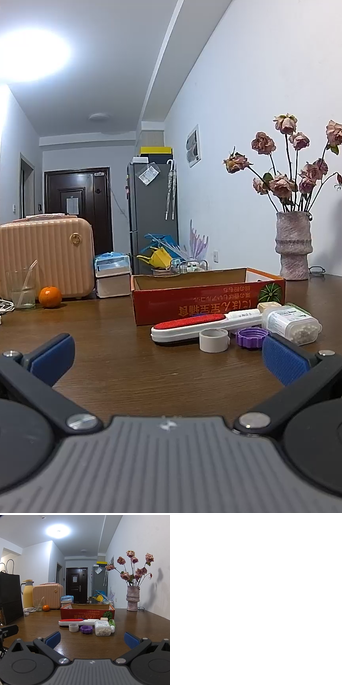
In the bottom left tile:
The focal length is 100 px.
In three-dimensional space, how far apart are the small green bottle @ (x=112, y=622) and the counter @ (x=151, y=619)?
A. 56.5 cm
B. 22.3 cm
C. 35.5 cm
C
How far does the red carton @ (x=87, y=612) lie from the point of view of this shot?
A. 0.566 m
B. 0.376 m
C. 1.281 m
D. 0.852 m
A
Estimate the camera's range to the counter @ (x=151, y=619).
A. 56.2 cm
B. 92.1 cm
A
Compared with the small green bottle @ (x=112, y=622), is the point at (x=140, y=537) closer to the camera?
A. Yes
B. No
B
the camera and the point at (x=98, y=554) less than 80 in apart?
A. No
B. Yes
A
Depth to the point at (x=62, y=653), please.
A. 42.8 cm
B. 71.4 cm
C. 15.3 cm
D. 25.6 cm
D
